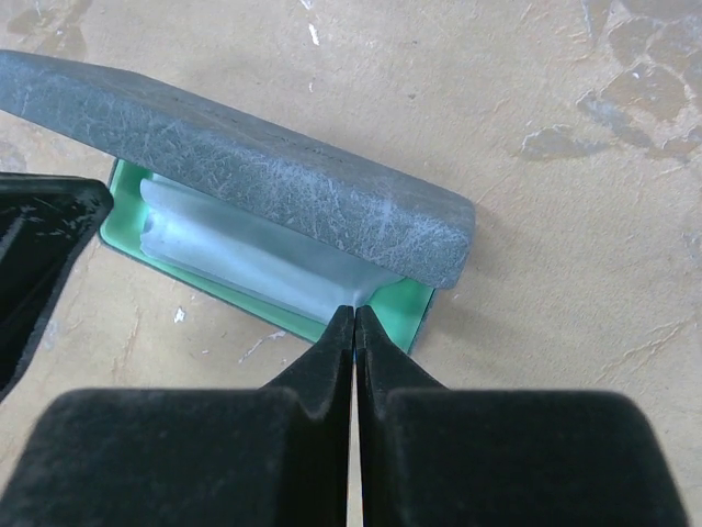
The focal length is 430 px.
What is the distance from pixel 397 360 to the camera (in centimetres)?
9.6

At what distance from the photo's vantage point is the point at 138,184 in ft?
0.686

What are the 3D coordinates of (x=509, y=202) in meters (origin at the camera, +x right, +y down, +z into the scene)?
(0.065, -0.029, 0.185)

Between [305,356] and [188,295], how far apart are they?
0.463 ft

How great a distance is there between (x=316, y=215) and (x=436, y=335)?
10.3 centimetres

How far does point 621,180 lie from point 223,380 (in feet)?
0.675

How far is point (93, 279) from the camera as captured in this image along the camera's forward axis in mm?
230

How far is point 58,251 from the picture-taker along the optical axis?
140 mm

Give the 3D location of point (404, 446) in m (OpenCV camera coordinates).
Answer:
(0.003, 0.013, 0.032)

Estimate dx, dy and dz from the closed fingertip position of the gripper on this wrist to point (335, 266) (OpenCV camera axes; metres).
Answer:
(-0.009, -0.017, 0.047)

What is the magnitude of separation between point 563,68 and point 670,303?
0.107 m

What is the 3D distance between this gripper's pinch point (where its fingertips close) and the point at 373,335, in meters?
0.036

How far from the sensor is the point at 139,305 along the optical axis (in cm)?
22.6

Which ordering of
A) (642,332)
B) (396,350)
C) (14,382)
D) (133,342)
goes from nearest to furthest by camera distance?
(396,350)
(14,382)
(642,332)
(133,342)

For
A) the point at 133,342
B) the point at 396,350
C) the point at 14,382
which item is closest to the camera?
the point at 396,350

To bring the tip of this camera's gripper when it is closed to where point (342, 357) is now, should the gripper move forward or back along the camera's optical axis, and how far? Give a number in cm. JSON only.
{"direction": "back", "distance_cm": 5.1}

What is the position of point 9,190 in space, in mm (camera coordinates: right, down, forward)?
(-98, -22, 120)

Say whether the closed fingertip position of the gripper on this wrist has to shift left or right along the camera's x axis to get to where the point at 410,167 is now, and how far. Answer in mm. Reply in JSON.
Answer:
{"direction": "right", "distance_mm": 24}

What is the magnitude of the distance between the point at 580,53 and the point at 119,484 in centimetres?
20.7

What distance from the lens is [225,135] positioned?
0.398ft

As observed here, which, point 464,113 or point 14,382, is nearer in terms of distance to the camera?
point 14,382

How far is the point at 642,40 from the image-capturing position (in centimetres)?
16.9

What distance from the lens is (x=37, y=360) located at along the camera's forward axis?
9.59 inches

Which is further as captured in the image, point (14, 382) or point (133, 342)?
point (133, 342)

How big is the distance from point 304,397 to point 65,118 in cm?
11.7

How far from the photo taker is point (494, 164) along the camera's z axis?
0.184 meters

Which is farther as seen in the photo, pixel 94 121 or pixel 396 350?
pixel 94 121
